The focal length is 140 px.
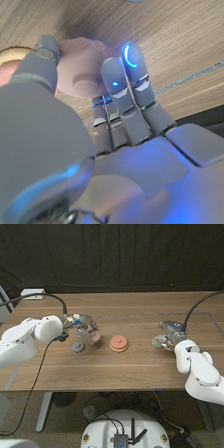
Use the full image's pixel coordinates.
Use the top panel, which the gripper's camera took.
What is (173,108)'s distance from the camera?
446mm

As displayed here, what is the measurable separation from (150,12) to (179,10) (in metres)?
0.04

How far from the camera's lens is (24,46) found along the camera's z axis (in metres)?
0.20

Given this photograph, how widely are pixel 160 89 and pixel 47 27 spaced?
25.8 cm

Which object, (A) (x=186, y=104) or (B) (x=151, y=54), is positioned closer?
(B) (x=151, y=54)

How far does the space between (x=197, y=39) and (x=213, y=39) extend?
2.9cm

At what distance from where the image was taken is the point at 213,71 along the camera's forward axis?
0.984ft

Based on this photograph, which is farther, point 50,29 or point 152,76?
point 152,76

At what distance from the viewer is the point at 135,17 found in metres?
0.18

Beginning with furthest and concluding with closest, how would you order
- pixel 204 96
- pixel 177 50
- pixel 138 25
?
pixel 204 96, pixel 177 50, pixel 138 25

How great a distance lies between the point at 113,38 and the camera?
206 millimetres

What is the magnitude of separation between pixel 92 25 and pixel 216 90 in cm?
37.4

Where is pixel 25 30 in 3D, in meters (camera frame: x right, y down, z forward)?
(-0.109, -0.094, 0.185)

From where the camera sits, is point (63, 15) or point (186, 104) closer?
point (63, 15)

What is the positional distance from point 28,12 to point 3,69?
0.08 metres

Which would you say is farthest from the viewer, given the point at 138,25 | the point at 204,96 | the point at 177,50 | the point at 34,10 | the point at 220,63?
the point at 204,96

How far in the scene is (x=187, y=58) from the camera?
0.26 metres

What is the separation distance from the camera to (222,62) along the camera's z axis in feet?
0.91

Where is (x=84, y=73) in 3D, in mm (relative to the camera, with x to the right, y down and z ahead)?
(-24, -32, 129)

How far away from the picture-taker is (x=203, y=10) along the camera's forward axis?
0.18m

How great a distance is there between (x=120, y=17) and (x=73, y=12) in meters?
0.06

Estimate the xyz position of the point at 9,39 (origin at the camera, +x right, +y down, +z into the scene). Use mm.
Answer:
(-134, -88, 193)

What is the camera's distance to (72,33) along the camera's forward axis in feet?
0.64
